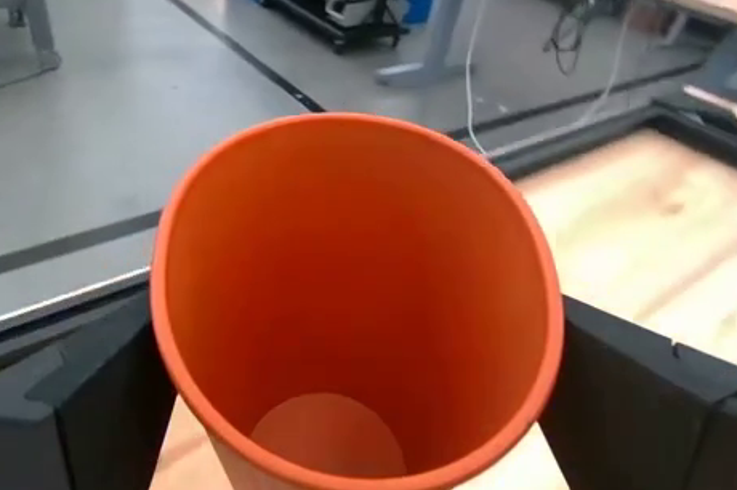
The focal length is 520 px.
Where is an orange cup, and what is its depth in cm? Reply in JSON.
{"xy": [358, 306], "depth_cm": 15.4}
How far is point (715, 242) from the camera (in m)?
0.377
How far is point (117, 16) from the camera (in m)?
2.831
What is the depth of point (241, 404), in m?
0.157
